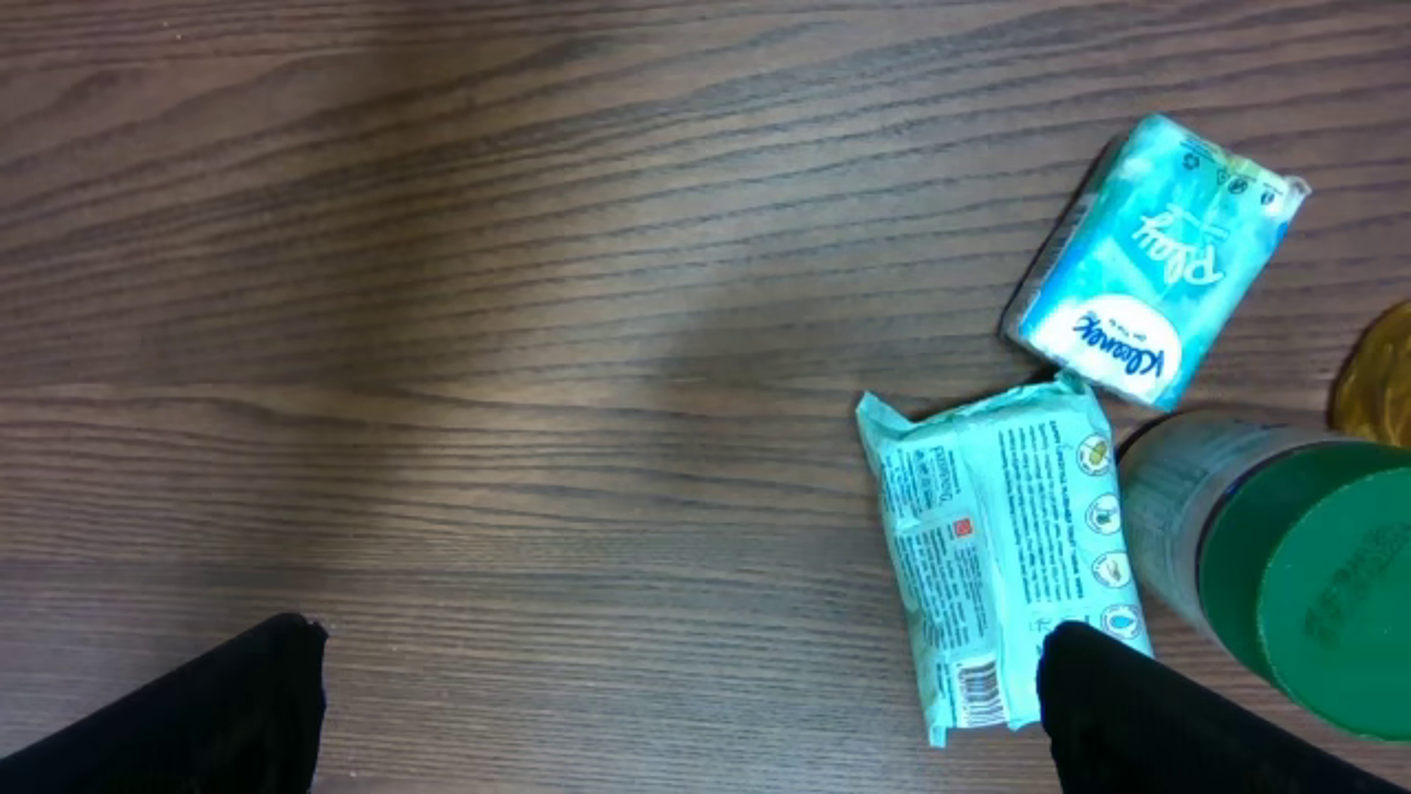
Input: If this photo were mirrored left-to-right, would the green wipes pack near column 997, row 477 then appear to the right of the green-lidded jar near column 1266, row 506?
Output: yes
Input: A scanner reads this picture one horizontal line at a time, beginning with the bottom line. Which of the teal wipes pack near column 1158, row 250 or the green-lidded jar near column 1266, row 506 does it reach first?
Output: the green-lidded jar
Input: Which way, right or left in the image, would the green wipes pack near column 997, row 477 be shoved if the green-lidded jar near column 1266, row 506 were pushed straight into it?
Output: left
